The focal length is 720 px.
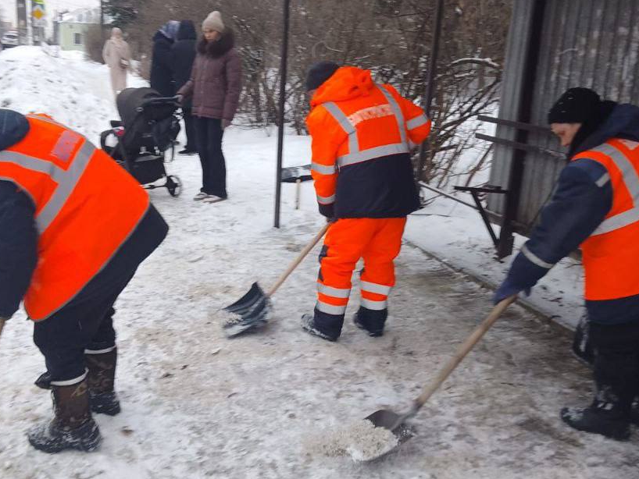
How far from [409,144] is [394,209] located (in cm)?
43

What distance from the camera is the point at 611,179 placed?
2.86m

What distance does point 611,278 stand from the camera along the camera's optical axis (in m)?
2.97

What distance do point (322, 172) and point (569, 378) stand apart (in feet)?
5.60

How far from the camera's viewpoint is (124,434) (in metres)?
3.18

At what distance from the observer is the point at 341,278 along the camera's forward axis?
408cm

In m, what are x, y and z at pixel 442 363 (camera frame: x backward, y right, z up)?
(-4.00, 0.67, -0.68)

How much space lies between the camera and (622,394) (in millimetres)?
3201

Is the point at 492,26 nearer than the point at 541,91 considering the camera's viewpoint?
No

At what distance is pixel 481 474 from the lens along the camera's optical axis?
2985mm

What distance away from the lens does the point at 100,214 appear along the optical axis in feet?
9.15

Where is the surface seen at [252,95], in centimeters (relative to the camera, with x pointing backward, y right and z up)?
(-1210, -113, 242)

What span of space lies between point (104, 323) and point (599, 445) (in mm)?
2240

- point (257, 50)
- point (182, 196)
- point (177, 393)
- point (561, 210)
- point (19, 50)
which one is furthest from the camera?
point (19, 50)

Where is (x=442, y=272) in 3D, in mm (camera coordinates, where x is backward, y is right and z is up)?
(-5570, 933, -253)

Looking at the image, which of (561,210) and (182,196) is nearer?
(561,210)

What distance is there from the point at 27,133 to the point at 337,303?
2.04 meters

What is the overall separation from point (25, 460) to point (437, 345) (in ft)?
7.68

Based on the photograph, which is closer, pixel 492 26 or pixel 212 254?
pixel 212 254

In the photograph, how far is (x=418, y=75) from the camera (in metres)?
8.11

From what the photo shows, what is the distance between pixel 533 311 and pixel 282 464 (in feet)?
7.76

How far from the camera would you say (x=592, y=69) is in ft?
15.7

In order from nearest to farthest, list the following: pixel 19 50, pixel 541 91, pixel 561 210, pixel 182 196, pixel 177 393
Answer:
pixel 561 210 → pixel 177 393 → pixel 541 91 → pixel 182 196 → pixel 19 50
